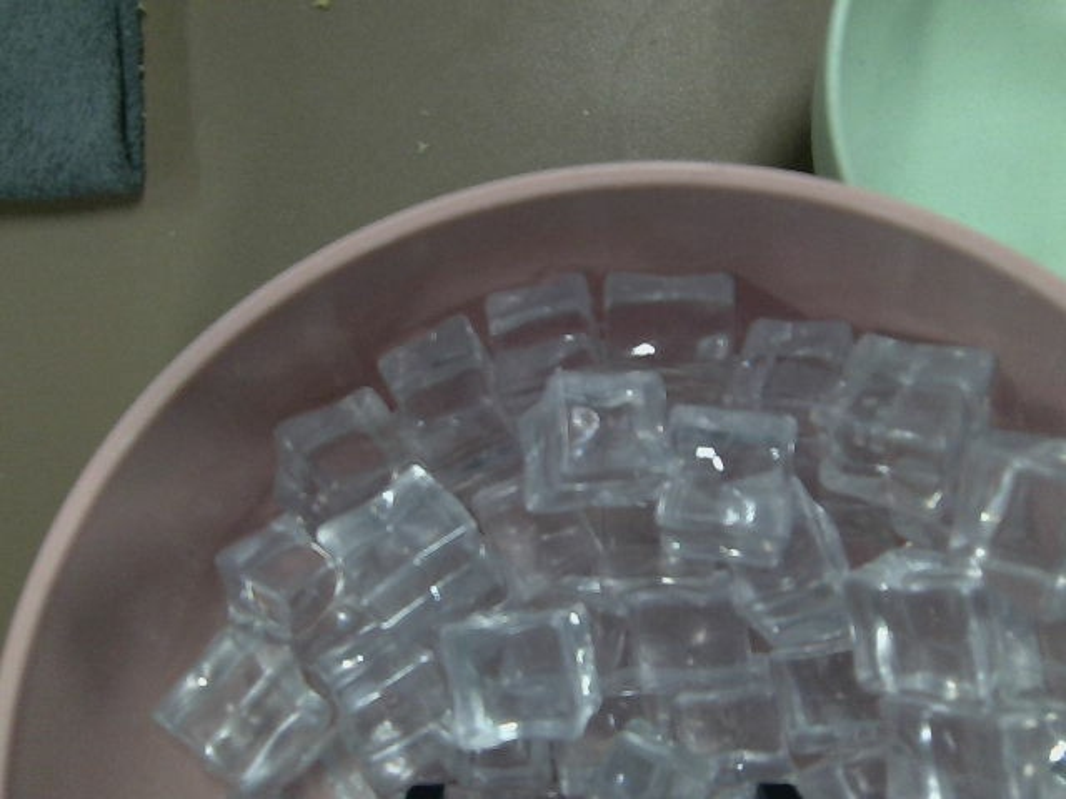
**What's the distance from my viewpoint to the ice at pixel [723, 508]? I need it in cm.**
14.5

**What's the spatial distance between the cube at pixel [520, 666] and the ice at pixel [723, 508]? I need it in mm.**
51

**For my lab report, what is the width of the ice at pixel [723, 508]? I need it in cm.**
2.2

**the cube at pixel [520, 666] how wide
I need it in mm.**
28

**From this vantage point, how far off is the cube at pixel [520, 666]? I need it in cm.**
15.3

